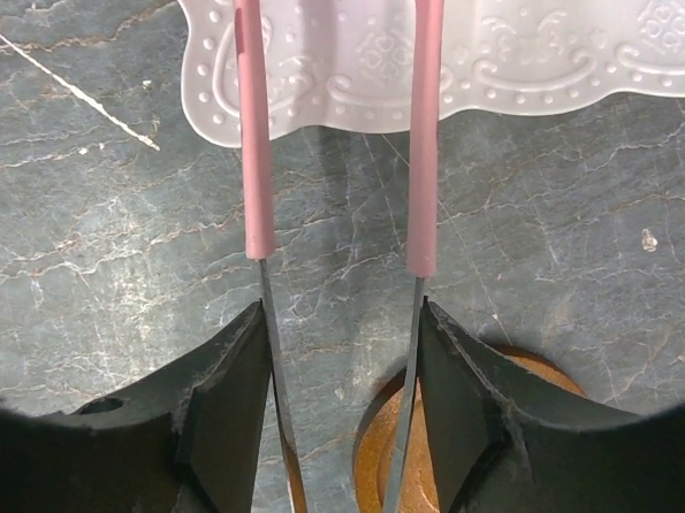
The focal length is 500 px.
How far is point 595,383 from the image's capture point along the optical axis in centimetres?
21.7

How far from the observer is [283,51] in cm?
17.4

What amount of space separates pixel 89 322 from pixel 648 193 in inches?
9.17

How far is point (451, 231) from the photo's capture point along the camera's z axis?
0.655ft

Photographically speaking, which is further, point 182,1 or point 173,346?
point 173,346

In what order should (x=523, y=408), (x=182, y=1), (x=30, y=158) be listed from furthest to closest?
(x=30, y=158) > (x=182, y=1) > (x=523, y=408)

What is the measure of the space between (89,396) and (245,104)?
5.75 inches

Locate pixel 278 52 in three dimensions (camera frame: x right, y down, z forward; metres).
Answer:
(-0.022, -0.072, 0.174)

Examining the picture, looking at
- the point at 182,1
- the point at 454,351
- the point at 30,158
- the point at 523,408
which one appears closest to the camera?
the point at 523,408

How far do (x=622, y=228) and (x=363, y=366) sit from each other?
0.12 metres

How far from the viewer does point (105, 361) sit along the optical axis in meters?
0.20

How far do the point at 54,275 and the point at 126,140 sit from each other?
6.1 cm

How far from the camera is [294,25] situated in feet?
0.57

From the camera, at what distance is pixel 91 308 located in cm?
19.9

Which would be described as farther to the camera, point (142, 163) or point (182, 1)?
point (142, 163)

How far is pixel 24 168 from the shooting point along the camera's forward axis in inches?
7.36

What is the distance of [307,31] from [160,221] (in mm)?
90

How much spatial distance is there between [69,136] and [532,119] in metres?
0.18

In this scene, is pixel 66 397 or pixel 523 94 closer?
pixel 523 94

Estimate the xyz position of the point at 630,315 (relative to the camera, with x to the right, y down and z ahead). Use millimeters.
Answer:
(124, 25, 211)

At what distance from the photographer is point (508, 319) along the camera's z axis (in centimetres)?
20.8

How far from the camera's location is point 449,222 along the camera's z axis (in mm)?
199

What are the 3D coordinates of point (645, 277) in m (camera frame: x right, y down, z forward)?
(0.128, 0.009, 0.208)
